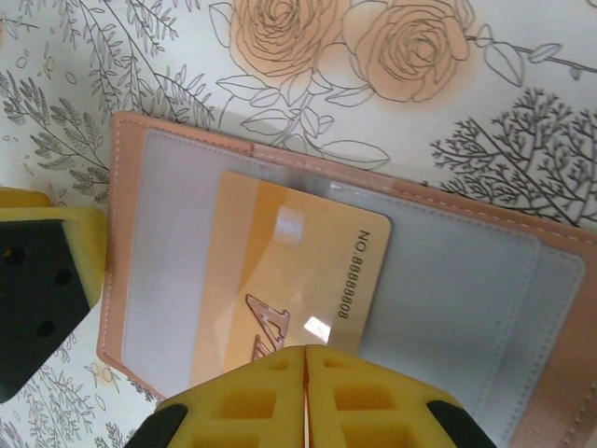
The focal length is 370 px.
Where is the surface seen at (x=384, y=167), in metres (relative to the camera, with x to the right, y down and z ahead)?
(0.023, -0.015, 0.100)

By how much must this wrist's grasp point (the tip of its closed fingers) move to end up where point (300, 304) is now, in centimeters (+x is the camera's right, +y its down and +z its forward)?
(-0.1, -1.0, 2.3)

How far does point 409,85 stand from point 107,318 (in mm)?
154

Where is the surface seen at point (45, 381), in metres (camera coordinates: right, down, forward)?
(-0.142, 0.087, 0.199)

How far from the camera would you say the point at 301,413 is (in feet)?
0.202

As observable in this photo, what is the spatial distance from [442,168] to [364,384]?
5.6 centimetres

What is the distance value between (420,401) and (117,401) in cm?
16.1

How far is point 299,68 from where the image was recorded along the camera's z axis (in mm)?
108

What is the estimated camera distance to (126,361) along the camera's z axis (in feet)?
0.529

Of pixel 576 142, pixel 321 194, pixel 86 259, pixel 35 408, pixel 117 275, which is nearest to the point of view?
pixel 576 142

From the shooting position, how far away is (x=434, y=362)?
0.329ft

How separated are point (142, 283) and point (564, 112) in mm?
150

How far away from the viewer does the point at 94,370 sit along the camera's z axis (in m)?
0.176

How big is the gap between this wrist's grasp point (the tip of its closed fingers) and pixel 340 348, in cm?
2.2

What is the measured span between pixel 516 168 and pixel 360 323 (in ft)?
0.193

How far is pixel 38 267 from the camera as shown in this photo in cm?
11.4

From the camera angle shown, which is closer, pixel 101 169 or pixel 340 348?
pixel 340 348

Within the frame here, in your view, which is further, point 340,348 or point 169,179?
point 169,179

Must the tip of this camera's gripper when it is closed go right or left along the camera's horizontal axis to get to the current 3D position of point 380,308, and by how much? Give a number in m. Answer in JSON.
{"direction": "right", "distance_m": 0.022}

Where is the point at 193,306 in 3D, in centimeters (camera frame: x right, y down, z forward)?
(-4.1, 3.1, 13.7)

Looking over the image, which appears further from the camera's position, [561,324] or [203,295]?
[203,295]

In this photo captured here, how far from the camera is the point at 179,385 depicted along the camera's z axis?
5.82 inches

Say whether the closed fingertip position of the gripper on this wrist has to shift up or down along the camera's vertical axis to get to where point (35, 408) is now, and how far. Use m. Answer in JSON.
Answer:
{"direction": "down", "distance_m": 0.071}

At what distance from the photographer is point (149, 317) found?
150mm

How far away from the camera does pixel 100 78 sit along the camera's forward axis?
5.86 inches

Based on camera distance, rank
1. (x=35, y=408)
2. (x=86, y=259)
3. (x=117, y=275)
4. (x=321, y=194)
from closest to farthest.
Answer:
(x=321, y=194) → (x=86, y=259) → (x=117, y=275) → (x=35, y=408)

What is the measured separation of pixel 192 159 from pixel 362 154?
6.2 centimetres
